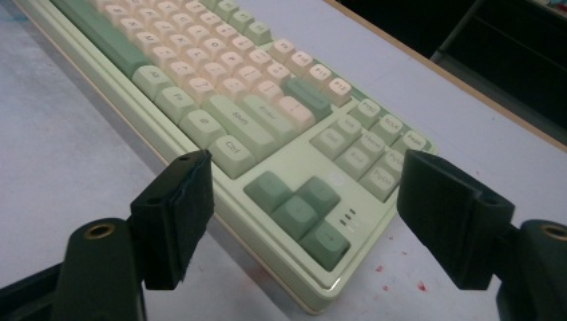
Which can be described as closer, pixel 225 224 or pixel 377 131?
pixel 225 224

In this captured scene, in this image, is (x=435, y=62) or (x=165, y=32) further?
(x=435, y=62)

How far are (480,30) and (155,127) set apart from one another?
1636 mm

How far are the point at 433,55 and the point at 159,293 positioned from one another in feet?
5.62

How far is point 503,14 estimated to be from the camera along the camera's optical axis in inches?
49.29

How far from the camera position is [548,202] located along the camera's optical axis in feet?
0.90

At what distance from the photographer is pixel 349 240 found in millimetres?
146

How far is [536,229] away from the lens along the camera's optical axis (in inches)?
2.48

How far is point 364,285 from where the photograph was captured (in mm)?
158

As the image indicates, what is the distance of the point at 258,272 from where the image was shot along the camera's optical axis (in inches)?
5.72

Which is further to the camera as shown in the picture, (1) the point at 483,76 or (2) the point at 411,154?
(1) the point at 483,76

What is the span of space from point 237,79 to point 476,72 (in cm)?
160.9

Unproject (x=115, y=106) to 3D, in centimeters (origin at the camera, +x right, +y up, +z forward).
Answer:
(-10.3, 3.3, 17.8)

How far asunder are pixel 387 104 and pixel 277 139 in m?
0.18

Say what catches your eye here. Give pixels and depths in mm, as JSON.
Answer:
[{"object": "green arrow keys", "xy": [298, 211], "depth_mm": 141}]

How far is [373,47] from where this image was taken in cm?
39.2

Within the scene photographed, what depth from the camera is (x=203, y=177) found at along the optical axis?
0.09 metres

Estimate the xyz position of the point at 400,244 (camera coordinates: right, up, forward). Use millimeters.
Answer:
(75, -54, 185)
